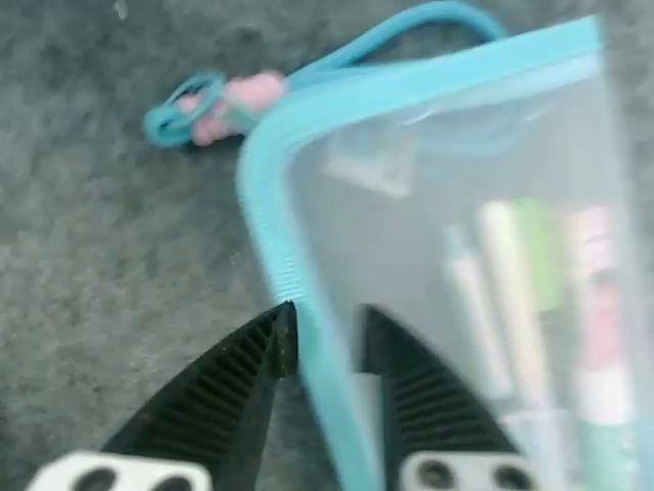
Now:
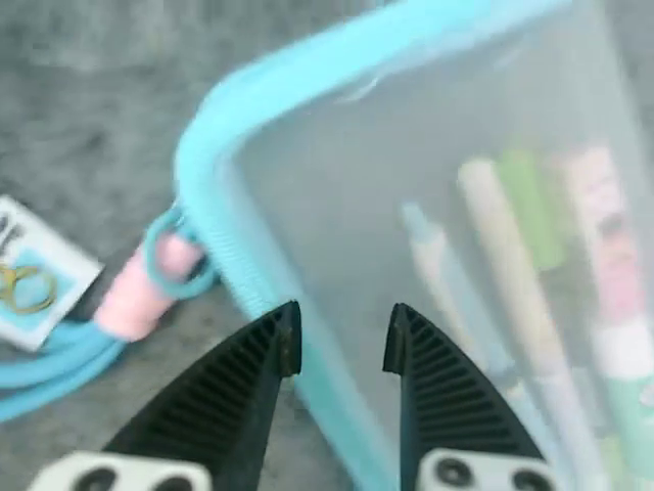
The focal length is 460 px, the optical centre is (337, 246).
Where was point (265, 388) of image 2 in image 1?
on the gripper
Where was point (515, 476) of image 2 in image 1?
on the gripper
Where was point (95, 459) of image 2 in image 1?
on the gripper
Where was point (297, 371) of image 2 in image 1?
on the gripper
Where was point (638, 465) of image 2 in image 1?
out of view
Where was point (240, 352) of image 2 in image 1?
on the gripper
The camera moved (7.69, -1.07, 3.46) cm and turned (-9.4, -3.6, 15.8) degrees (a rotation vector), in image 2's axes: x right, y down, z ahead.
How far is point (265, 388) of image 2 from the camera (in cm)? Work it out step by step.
Match in image 1: it moves with the camera, so can't triangulate
Depth by eye ≈ 10.1 cm
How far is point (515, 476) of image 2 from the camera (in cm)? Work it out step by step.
Match in image 1: it moves with the camera, so can't triangulate
Depth by eye ≈ 7.5 cm
